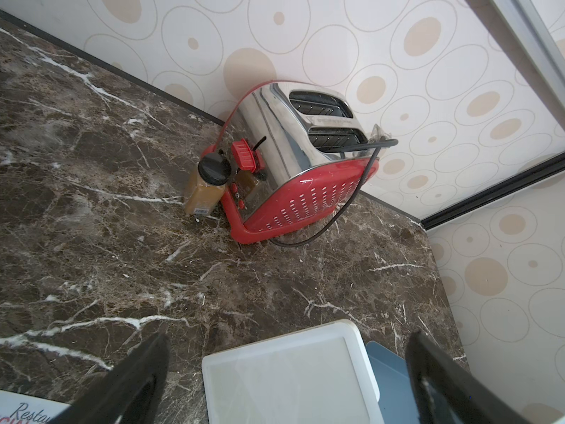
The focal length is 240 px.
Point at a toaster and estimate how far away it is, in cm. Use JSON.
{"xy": [292, 142], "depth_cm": 30.9}
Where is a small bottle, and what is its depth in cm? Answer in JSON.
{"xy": [210, 175], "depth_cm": 31.5}
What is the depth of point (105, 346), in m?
0.265
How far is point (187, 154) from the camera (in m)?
0.431
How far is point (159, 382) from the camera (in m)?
0.088
